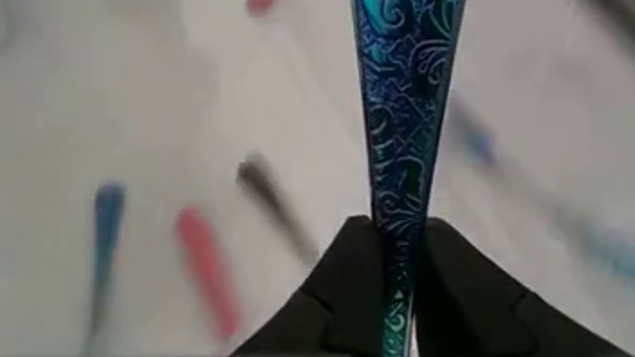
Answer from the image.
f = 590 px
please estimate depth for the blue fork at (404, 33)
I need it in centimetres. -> Looks like 8.4 cm.
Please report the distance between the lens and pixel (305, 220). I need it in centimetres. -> Roughly 40.9 cm from the viewpoint.
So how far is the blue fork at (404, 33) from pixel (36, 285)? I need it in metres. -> Just about 0.378 m.
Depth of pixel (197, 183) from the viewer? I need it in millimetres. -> The camera is 429 mm from pixel (197, 183).
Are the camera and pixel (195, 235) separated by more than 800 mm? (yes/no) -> no
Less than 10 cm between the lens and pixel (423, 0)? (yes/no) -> yes
